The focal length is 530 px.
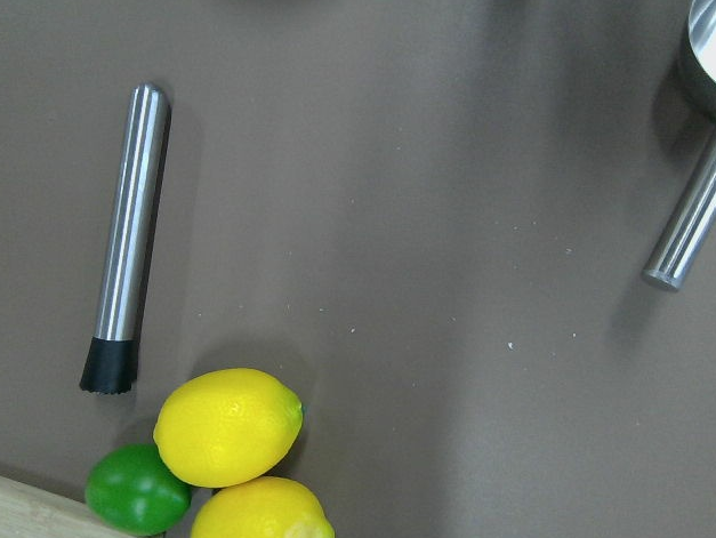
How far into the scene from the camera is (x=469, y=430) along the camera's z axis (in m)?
0.325

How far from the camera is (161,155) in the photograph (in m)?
0.367

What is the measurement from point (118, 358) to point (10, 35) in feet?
0.846

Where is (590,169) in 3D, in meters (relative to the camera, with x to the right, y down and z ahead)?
(0.138, -0.059, 0.312)

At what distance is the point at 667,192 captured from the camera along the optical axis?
0.304 metres

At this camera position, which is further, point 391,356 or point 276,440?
point 391,356

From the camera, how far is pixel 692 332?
30.1 cm

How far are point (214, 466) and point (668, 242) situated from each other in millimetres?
265

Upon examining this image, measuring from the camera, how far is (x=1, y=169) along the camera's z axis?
0.393 meters

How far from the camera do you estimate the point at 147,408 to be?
36.7cm

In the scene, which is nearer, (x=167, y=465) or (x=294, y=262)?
(x=167, y=465)

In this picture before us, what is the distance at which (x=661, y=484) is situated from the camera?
0.996 feet

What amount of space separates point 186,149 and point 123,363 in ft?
0.496

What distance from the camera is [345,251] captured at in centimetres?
34.1

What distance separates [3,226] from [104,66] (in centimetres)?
14.1

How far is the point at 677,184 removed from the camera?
30.3cm

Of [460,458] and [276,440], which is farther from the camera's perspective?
[460,458]

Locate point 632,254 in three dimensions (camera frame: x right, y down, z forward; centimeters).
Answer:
(16.0, -0.9, 30.7)

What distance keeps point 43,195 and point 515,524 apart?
391mm

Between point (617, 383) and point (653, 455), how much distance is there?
4.5cm

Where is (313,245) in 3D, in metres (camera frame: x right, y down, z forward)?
(-0.029, -0.016, 0.345)
